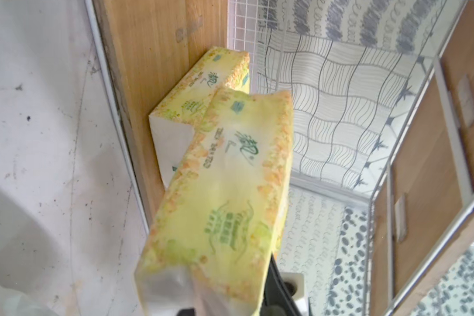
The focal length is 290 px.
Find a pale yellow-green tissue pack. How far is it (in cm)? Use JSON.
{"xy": [222, 68], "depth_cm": 28.0}
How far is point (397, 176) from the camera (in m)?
0.338
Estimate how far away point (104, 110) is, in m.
0.218
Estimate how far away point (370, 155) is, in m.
0.670
